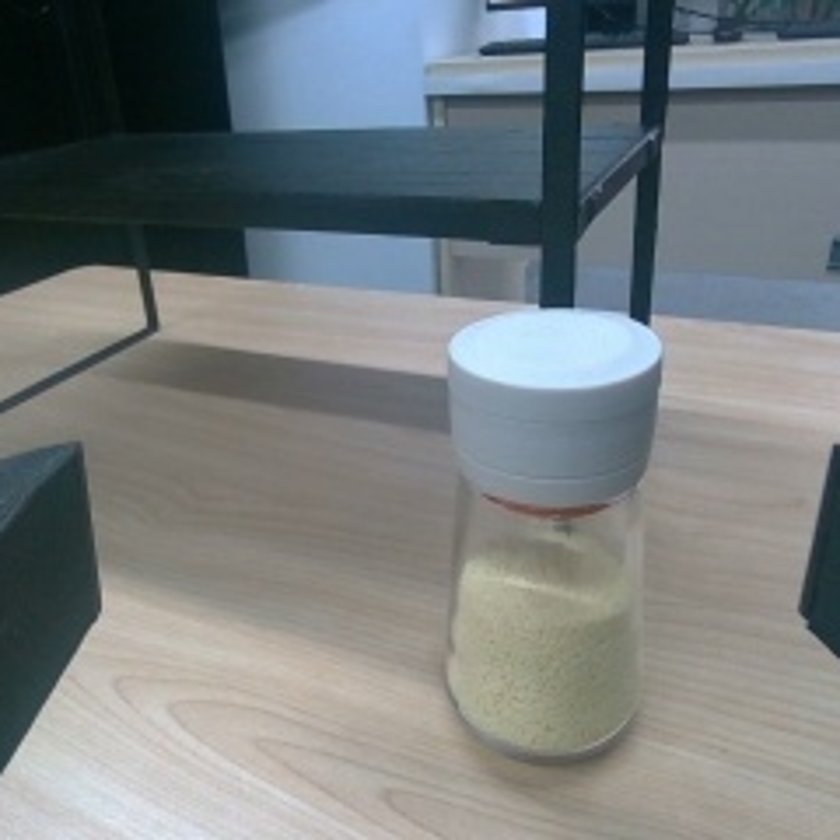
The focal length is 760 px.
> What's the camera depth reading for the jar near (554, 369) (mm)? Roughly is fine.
209 millimetres
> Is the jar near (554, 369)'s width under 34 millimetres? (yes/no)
No
